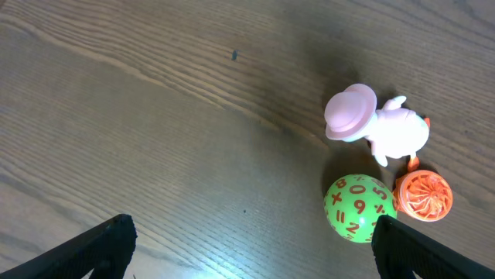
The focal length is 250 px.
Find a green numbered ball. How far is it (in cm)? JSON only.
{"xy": [358, 198], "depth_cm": 22.6}
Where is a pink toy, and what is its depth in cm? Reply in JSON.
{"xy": [394, 129], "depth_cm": 25.8}
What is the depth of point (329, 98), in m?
0.31
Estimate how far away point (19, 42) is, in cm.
35.7
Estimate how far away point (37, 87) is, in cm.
34.1
